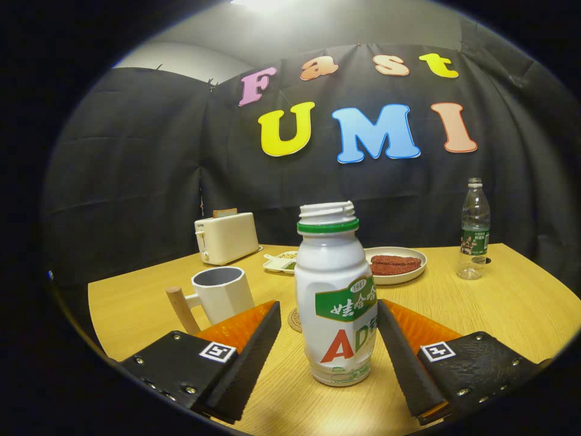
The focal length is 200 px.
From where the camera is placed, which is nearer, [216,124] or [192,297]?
[192,297]

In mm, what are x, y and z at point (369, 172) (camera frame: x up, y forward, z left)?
(195, 672, -284)

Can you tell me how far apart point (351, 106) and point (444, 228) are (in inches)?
26.34

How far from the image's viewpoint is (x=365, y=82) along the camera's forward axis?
622 mm

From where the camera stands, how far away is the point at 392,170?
632 millimetres

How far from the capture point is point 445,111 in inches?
19.28

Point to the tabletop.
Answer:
(514, 303)

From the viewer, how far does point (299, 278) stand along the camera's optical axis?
10.9 cm

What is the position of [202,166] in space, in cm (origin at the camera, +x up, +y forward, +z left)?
(32.5, 101.0, 50.7)

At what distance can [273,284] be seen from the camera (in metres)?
0.402

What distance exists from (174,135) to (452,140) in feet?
4.250

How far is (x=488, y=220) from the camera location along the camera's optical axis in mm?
223

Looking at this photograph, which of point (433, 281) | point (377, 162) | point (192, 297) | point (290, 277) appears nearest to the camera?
point (192, 297)

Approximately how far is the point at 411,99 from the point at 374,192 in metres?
0.497

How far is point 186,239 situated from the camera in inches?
36.12

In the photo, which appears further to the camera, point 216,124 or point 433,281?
point 216,124

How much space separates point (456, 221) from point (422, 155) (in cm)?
31.3

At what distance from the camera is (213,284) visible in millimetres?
260

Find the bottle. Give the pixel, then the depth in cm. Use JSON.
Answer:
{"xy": [336, 297], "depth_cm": 9.7}
